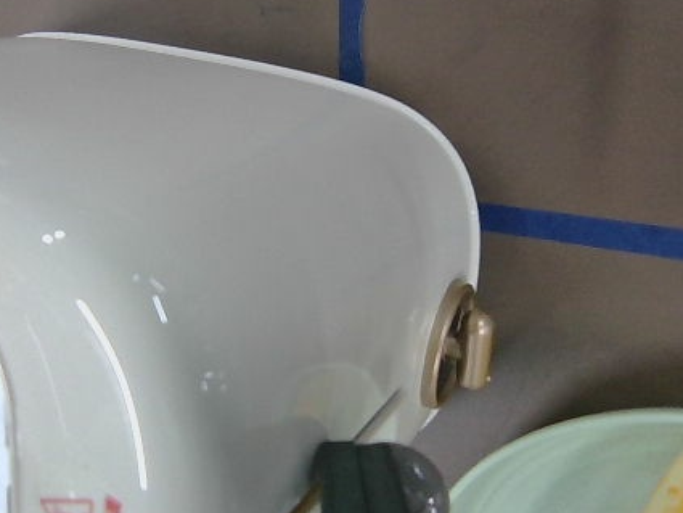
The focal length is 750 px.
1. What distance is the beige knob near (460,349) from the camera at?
0.224 metres
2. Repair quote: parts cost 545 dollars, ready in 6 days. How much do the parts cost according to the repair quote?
545 dollars
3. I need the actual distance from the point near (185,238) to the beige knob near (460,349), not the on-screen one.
0.110 metres
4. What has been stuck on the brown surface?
Strips of blue tape
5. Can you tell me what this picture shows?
A glossy white rounded object with a brass-coloured knob sits on a brown surface marked with blue tape, with part of a pale green dish in the corner and a dark gripper part at the bottom.
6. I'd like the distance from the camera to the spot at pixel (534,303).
0.265 metres
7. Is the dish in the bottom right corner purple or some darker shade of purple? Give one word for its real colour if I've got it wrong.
Green
